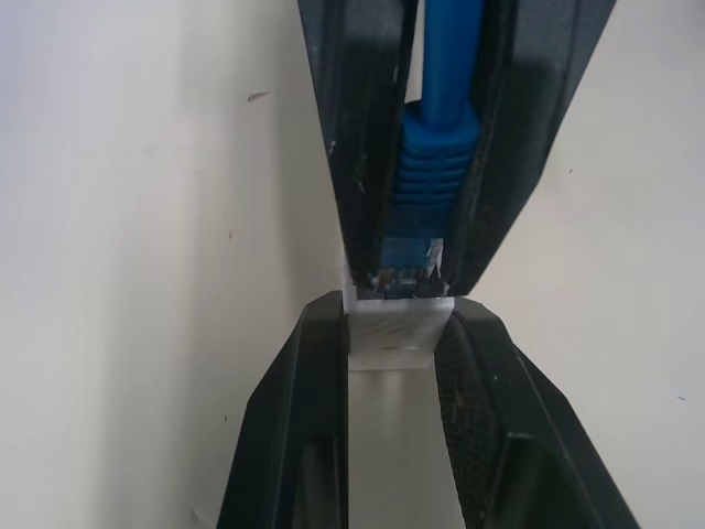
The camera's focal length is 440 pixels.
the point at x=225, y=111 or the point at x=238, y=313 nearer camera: the point at x=238, y=313
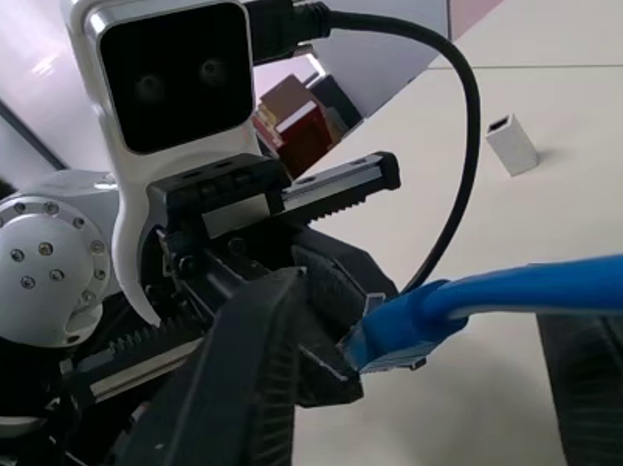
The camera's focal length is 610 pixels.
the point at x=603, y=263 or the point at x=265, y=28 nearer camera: the point at x=603, y=263
